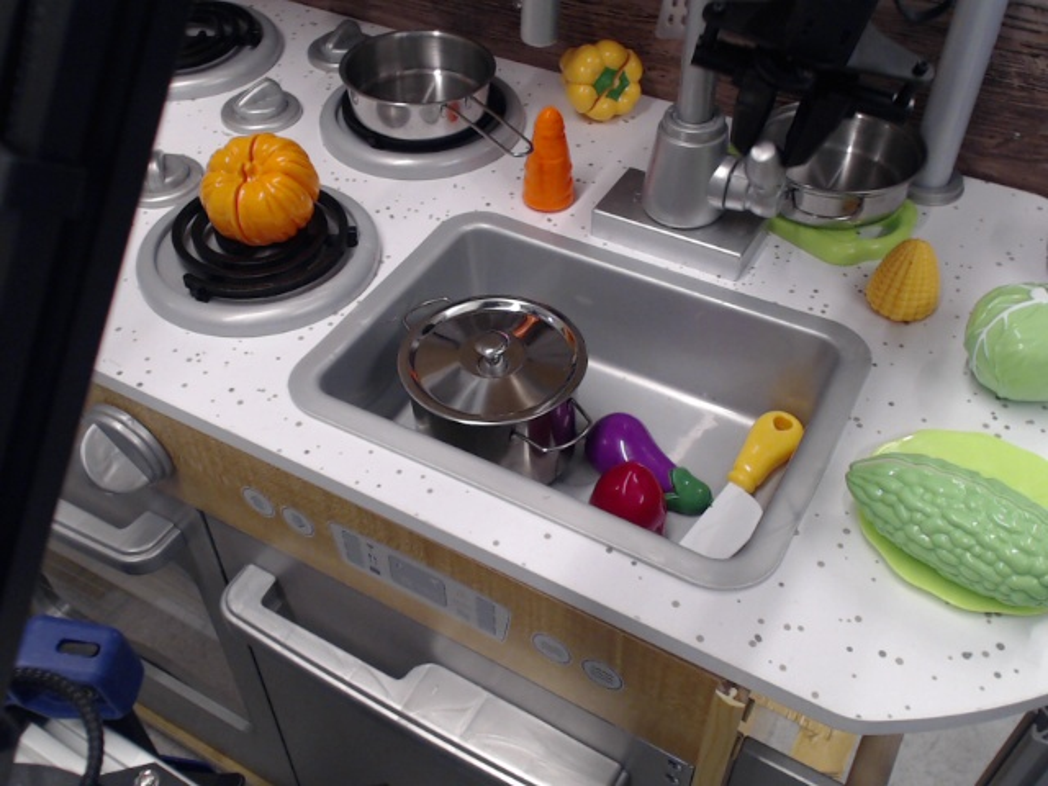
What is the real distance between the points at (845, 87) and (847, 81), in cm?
0.3
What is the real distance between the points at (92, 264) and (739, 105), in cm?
36.6
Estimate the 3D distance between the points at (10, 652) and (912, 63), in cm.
41.6
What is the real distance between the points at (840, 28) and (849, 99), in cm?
3.6
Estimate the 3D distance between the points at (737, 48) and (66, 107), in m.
0.373
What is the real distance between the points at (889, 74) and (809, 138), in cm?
4.7
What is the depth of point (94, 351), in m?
0.171
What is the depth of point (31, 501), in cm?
17.5
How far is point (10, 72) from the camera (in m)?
0.147
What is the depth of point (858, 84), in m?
0.448
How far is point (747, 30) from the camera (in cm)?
43.9
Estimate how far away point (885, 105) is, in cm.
45.4
